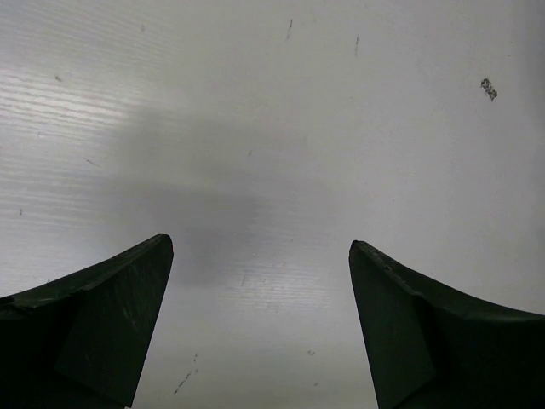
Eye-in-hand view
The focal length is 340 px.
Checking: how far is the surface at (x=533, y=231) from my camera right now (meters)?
0.437m or so.
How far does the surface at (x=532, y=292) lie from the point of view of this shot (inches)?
It's about 18.3in away.
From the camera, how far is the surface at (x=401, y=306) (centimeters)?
About 9.0cm.
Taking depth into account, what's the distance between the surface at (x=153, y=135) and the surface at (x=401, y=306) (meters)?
approx 0.210m
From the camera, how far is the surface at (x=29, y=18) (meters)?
The surface at (x=29, y=18) sits about 0.199m away.
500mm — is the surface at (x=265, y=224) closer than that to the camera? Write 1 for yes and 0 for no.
1
